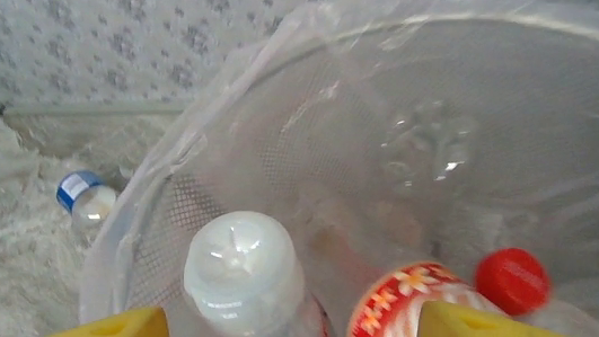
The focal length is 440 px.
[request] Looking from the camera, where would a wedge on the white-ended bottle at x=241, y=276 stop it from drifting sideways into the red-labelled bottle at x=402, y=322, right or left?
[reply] right
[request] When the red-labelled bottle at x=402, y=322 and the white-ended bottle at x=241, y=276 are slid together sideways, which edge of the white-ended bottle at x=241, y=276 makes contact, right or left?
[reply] right
